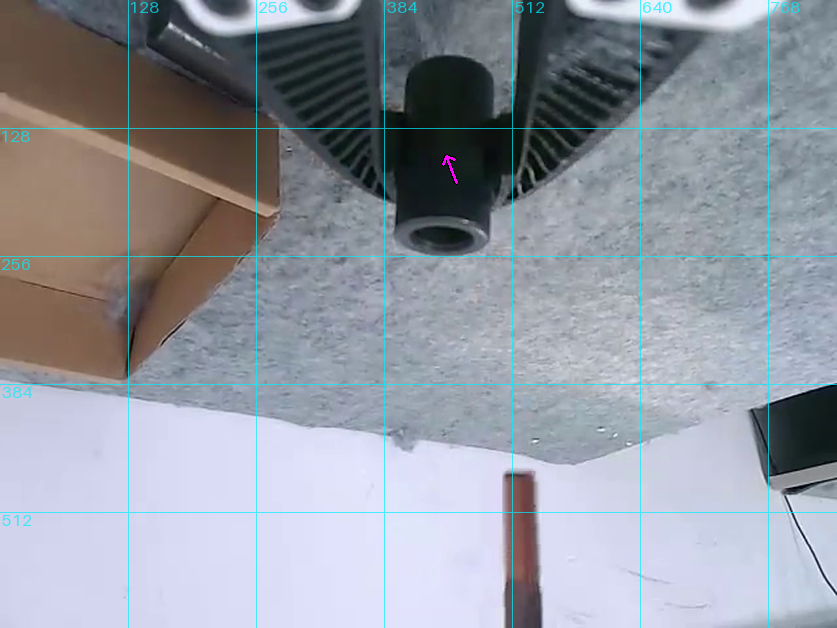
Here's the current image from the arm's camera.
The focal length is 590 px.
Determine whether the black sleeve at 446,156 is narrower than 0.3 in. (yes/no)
No
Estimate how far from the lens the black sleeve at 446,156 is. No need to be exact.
Approximately 4 in
